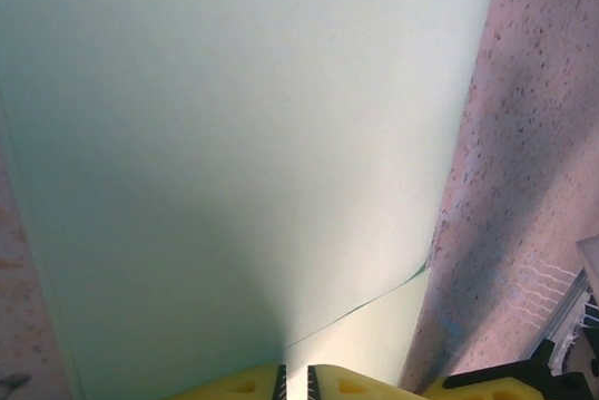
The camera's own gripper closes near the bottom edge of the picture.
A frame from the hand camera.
1. Seen from my wrist camera, is the paper at <235, 158> above or below my line, and how far?
5.2 cm up in the tool frame.
2. Exercise: find the lateral displacement from the fingertips to the paper at <235, 158>.
From here, 1.0 cm to the left.
